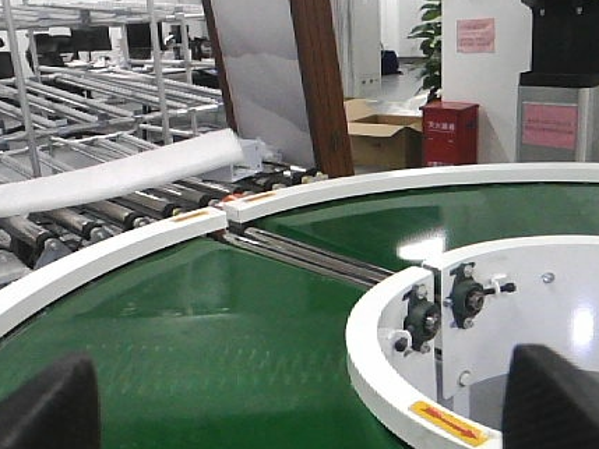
Q: the depth at the point at (377, 205)?
A: Depth: 149.7 cm.
Q: Which of the point at (342, 154) and the point at (225, 378) is the camera farther from?
A: The point at (342, 154), I'd say.
Q: Camera distance of the point at (582, 326)?
A: About 110.3 cm.
Q: Tell me by how much the point at (6, 275) is farther from the camera than the point at (115, 285).
A: Just about 28.2 cm.
